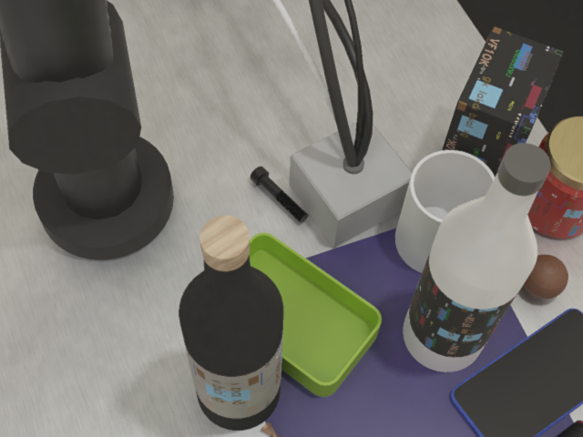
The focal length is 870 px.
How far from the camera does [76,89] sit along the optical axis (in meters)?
0.64

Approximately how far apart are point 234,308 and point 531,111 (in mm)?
339

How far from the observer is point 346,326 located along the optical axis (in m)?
0.82

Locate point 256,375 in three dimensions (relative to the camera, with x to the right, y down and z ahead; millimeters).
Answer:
(-26, 118, 650)

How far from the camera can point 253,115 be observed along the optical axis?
936 mm

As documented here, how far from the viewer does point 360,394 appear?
2.590ft

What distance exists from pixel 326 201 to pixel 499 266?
231 millimetres

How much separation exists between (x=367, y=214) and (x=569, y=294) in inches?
8.32

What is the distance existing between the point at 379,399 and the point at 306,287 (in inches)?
5.01

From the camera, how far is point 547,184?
0.81m

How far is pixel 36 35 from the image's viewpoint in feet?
1.97

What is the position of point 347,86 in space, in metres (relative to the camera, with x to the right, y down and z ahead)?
(0.062, -0.145, 0.958)

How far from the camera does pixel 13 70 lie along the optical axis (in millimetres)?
668

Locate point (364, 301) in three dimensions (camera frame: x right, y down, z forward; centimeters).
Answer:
(6.7, 7.7, 79.7)

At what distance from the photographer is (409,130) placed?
0.93 metres

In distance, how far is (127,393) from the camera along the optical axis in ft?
2.58

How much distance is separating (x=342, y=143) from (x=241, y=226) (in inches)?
11.26

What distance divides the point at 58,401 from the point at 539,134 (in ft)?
1.84
